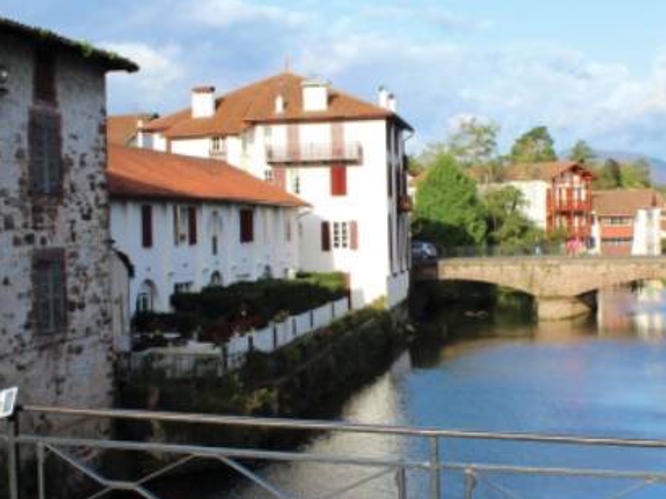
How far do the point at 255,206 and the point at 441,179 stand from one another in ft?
90.2

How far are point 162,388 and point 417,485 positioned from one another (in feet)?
19.2

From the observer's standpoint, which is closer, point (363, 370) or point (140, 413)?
point (140, 413)

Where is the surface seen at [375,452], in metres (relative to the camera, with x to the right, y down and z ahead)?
(0.96, 4.64, 22.48)

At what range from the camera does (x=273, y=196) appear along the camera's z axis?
40.7 meters

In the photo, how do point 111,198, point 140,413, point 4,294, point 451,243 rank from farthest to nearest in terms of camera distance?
point 451,243 → point 111,198 → point 4,294 → point 140,413

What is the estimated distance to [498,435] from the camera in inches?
176

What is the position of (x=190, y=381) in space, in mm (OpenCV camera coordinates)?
(-3166, 2941, 22178)

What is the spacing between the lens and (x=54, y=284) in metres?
17.6

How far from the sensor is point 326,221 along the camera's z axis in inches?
1821

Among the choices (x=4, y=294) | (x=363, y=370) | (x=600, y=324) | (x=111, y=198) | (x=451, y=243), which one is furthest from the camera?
(x=451, y=243)

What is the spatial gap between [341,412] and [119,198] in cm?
868

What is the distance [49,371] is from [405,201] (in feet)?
118

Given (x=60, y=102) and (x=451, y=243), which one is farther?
(x=451, y=243)

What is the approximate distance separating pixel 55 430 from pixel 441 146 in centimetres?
6329

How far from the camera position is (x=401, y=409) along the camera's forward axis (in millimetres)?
28865

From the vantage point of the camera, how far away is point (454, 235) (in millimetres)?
63547

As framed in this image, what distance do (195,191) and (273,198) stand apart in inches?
315

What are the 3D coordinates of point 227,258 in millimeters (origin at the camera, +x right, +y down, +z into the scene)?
(-3671, 314, 34845)

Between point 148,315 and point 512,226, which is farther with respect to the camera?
point 512,226

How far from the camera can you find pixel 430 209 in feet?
211

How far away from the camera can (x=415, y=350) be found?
41.7m

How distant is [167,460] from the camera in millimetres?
20159
